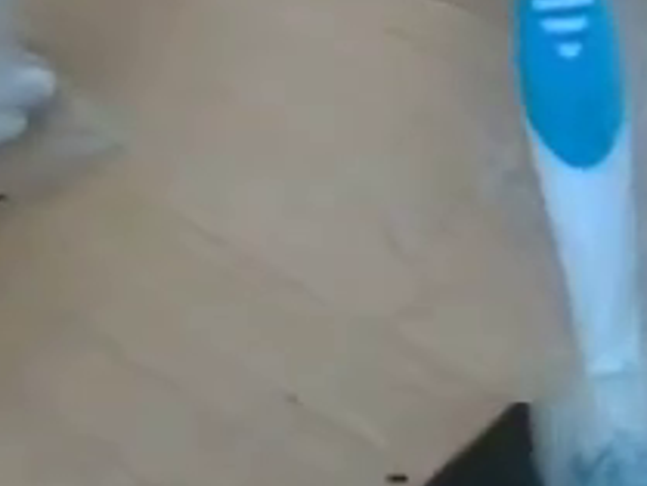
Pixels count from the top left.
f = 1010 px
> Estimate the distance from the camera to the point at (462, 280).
11.1 cm.
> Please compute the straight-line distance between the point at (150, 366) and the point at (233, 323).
1.0 cm.
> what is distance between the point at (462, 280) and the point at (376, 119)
2.6 cm.
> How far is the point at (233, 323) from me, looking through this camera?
11.8 cm.
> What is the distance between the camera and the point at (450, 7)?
13.2 cm.
